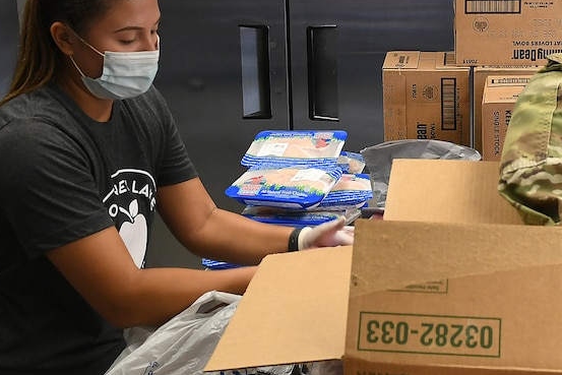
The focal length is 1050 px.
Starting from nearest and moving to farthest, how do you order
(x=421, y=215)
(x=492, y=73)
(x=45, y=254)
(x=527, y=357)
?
(x=527, y=357), (x=421, y=215), (x=45, y=254), (x=492, y=73)

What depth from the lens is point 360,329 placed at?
1.14 meters

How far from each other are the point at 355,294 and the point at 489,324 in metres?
0.15

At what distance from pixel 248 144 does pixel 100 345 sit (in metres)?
2.50

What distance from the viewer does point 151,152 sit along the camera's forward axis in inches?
77.3

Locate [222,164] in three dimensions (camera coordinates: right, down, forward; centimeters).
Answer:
(-24, -10, 435)

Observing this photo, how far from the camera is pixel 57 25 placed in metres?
1.79

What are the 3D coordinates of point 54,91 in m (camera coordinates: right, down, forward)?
(-0.37, -0.16, 1.78)

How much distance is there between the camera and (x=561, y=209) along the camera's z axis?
1.41 metres

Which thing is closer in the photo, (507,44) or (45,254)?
(45,254)

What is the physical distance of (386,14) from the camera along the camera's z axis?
13.1 feet

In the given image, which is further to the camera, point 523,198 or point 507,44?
point 507,44

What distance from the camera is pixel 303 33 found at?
161 inches

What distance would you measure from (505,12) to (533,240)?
5.67ft

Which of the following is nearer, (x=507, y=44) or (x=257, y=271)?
(x=257, y=271)

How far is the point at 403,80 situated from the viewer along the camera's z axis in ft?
9.26

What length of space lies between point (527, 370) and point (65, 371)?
975 mm

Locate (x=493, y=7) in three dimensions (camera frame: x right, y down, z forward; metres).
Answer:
(0.56, -0.48, 2.75)

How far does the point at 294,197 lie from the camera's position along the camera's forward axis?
2524mm

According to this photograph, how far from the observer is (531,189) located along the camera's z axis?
1456 millimetres

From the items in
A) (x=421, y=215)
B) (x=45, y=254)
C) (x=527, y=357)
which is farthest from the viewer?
(x=45, y=254)

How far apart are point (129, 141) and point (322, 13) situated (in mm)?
2268

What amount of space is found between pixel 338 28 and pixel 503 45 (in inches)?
54.3
